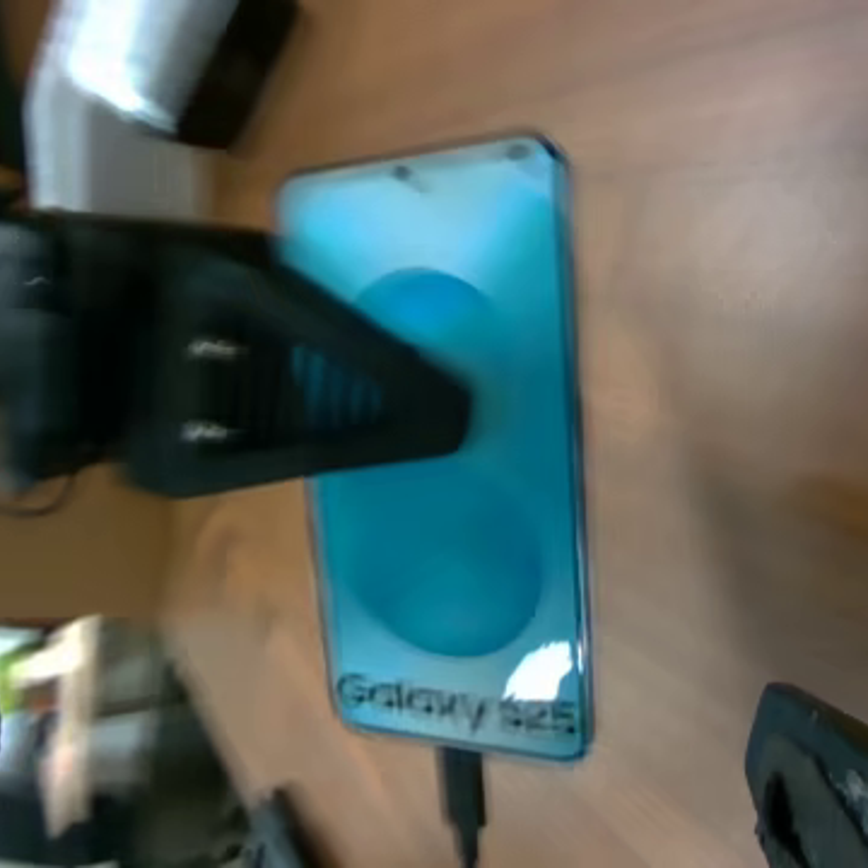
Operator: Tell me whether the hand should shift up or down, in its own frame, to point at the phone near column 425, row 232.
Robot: up
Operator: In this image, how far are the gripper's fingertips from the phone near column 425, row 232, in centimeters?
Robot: 10.9 cm
